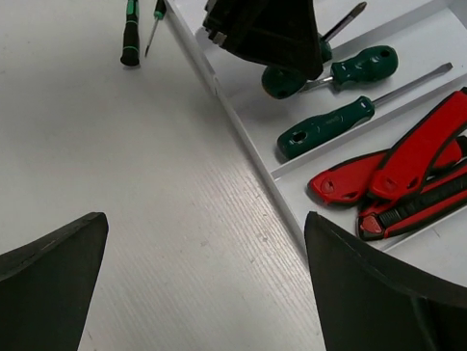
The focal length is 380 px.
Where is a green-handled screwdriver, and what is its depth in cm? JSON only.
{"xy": [318, 129], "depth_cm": 33.7}
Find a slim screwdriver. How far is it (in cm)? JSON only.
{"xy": [129, 59], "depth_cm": 39.6}
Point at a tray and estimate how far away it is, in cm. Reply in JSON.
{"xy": [425, 11], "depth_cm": 38.2}
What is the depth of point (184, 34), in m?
0.38
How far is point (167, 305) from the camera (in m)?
0.34
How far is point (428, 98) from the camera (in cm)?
36.6
